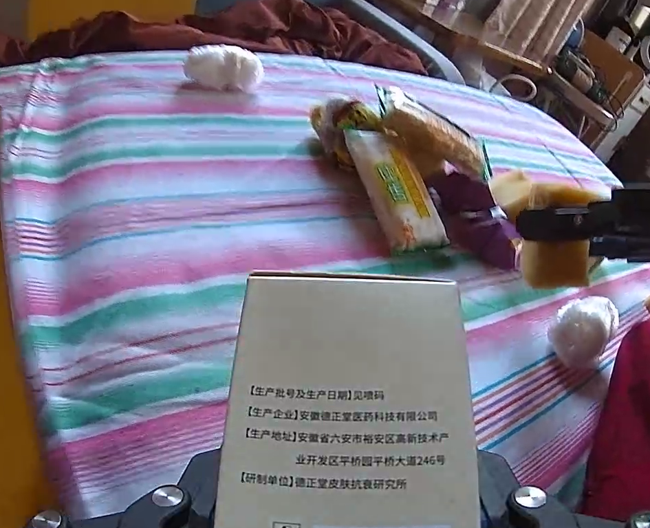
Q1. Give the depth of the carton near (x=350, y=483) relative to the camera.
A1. approximately 7.2 centimeters

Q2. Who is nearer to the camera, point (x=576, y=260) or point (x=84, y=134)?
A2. point (x=576, y=260)

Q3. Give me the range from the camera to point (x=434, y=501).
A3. approximately 6.8 centimeters

